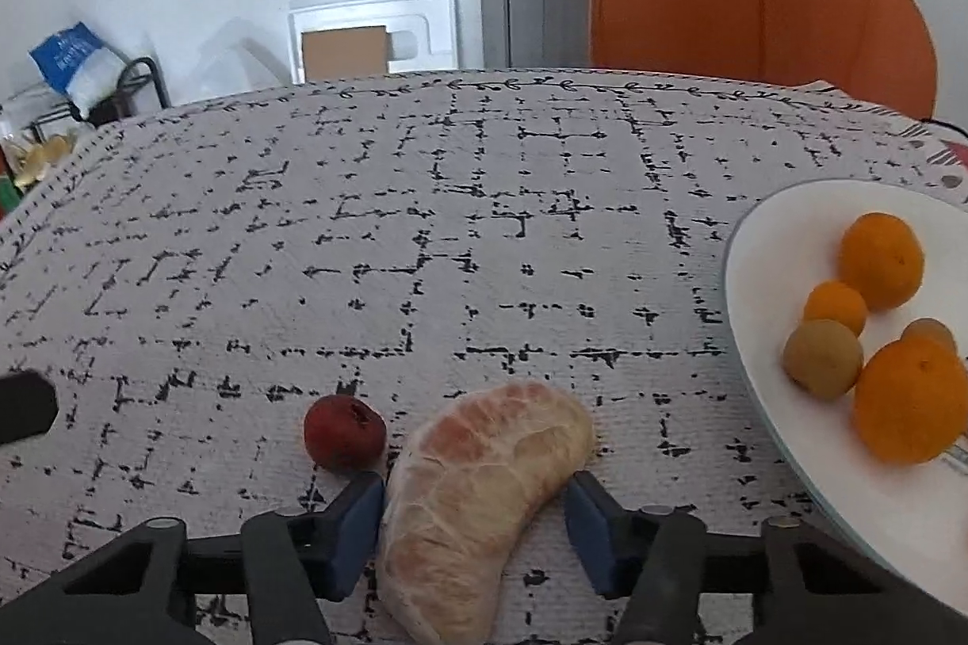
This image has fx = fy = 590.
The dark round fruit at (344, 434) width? 2.5 cm.
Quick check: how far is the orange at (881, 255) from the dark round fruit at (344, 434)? 20.4 cm.
